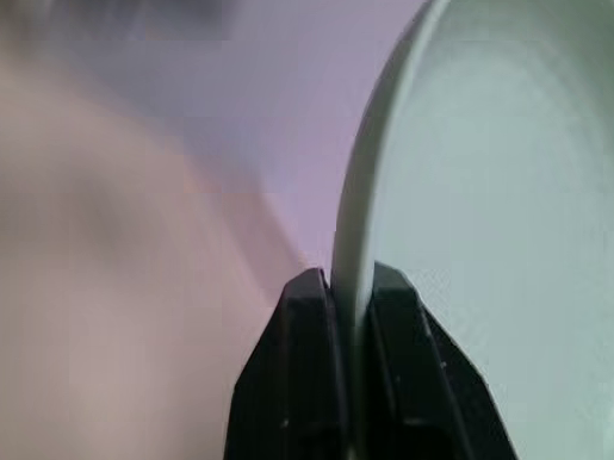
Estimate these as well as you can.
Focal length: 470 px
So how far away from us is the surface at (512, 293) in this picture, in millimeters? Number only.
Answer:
154
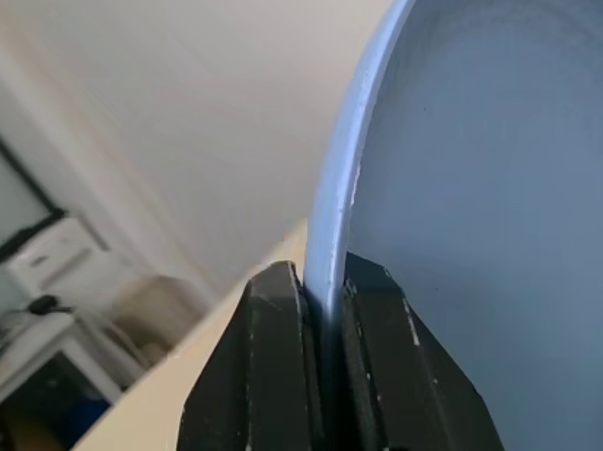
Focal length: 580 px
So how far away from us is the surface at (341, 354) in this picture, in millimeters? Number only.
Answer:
73
